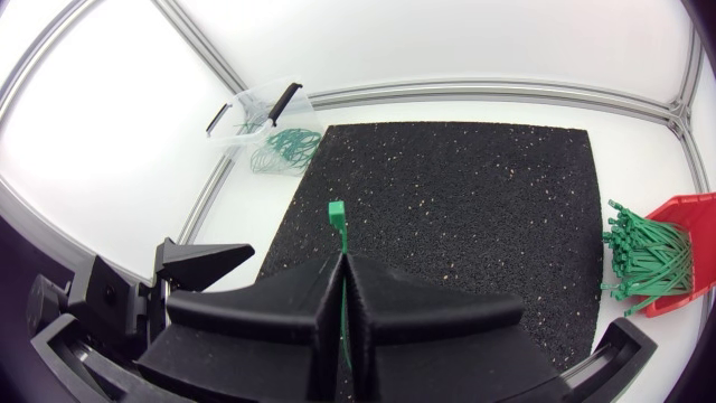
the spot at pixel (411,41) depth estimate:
47.8 cm
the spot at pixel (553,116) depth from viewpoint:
38.1 cm
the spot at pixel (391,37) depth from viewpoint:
48.6 cm
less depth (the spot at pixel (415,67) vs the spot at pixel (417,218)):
The spot at pixel (417,218)
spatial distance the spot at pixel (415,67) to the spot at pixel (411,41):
7.1 cm
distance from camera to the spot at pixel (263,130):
44.5 cm
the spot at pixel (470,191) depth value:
38.1 cm
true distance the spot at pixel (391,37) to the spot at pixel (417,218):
39.3 cm
